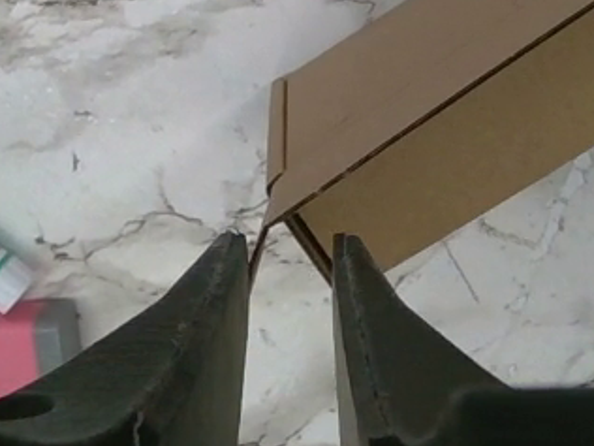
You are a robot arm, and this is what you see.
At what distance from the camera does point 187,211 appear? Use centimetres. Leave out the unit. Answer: 32.1
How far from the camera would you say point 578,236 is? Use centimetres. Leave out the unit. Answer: 32.3
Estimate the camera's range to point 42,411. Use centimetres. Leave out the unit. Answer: 7.3
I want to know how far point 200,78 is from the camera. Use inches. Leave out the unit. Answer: 11.9
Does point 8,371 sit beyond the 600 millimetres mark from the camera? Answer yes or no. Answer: no
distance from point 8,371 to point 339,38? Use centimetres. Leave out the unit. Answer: 17.9
